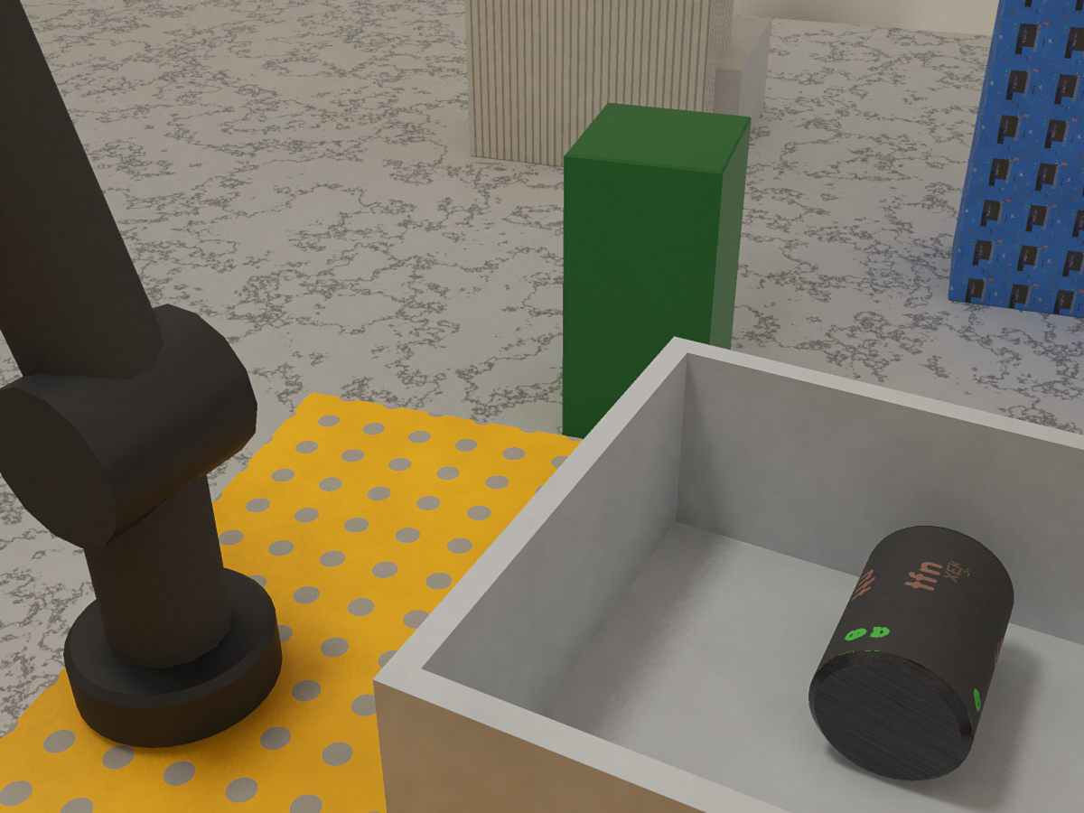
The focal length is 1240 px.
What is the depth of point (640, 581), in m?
0.70
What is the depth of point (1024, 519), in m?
0.63
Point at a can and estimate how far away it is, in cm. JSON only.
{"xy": [914, 654], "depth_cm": 54.4}
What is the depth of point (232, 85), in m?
4.11
